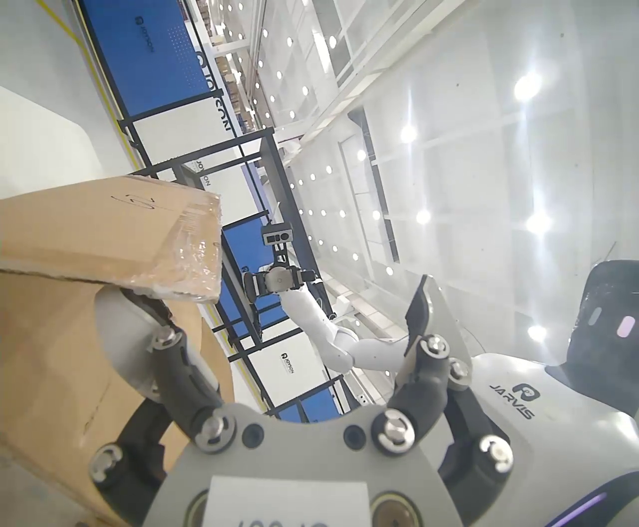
Tell me how far it is between pixel (303, 372) and pixel (532, 242). Answer in meters. Just the number.
Answer: 4.58
Find out if pixel (238, 381) is farther than 2 meters from the camera
Answer: Yep
What depth would a depth sensor at the camera report for pixel (303, 372) (meters)? Just the number.
Answer: 3.72
Please tell me the depth of pixel (227, 128) as seen from the camera. Answer in meters. Just the number.
Answer: 2.73
Report the depth value at pixel (521, 266). Answer in meters. Just the number.
Answer: 4.27
Pixel (282, 356) vs pixel (221, 166): how much deeper into the scene is the first (meters)? Just the number.
Answer: 2.43
distance from camera to pixel (532, 242) (meters)? Just the number.
Answer: 4.03
